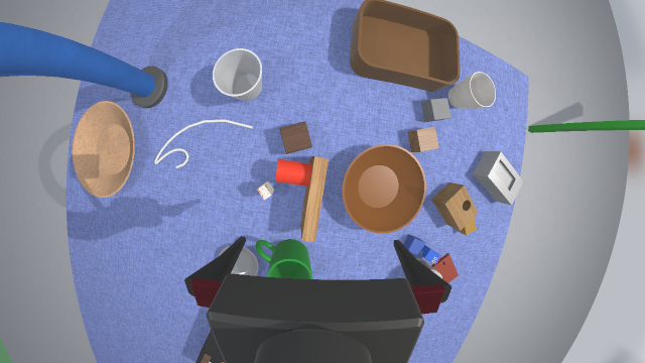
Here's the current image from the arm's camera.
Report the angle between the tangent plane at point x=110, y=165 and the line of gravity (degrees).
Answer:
90°.
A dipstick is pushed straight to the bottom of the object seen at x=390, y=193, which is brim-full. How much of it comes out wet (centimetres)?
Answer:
4.5cm.
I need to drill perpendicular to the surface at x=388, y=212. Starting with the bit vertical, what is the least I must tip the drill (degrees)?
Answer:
46°.
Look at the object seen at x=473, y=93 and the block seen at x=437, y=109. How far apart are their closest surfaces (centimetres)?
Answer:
2.7cm.
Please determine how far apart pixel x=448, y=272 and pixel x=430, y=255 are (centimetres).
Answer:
12.2cm.
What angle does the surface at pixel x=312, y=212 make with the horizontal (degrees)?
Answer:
0°.
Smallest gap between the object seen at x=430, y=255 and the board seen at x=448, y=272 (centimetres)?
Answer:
3.3cm.
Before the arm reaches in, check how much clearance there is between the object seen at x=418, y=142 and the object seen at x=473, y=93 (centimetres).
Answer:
8.8cm.
